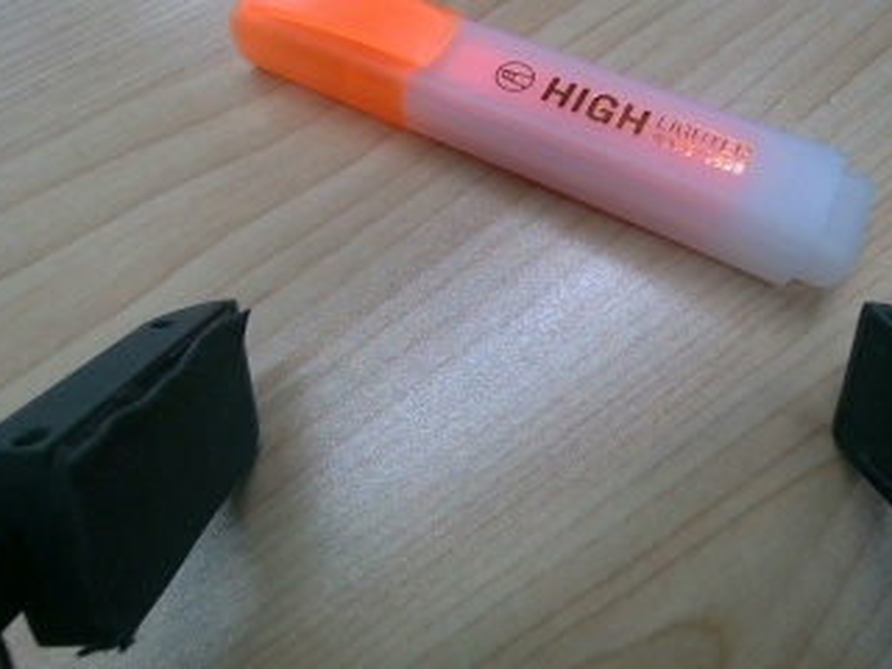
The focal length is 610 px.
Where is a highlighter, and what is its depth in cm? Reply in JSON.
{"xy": [726, 185], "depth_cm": 9.7}
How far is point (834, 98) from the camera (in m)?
0.124
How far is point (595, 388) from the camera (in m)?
0.099
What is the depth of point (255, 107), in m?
0.121
